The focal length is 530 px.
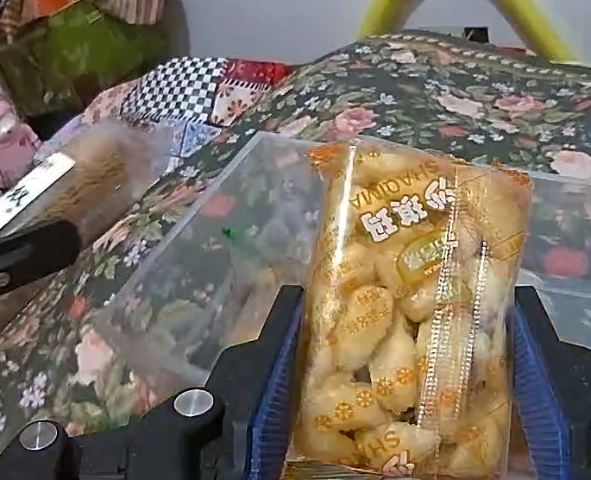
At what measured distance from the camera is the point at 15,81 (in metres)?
1.521

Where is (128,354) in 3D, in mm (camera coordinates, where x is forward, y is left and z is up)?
(247, 82, -56)

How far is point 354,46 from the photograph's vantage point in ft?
2.222

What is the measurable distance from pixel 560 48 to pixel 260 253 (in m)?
1.232

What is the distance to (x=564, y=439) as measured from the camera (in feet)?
0.237

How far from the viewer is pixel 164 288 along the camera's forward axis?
0.908 feet

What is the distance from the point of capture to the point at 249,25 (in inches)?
62.68

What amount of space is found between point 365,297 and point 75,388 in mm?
286

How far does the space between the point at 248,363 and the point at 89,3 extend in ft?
5.221

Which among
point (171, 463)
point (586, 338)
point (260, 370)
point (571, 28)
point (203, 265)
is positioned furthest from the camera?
point (571, 28)

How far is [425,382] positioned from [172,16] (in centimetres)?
182.2

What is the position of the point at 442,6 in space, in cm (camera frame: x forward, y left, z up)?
(128.4, -37.6, 62.0)

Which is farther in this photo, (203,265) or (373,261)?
(203,265)

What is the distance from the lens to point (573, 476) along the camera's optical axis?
2.60 inches

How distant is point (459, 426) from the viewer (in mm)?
102

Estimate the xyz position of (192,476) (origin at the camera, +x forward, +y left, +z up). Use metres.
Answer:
(0.075, 0.017, -0.036)

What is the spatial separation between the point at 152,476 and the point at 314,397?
0.045 m

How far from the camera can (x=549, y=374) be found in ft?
0.280

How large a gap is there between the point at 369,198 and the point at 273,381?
4.7 centimetres

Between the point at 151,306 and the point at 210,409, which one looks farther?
the point at 151,306

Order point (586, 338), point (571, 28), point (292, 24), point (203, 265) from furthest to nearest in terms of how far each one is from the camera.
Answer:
point (292, 24) → point (571, 28) → point (203, 265) → point (586, 338)

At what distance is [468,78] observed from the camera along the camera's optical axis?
1.933ft

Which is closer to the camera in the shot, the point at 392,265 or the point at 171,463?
the point at 171,463
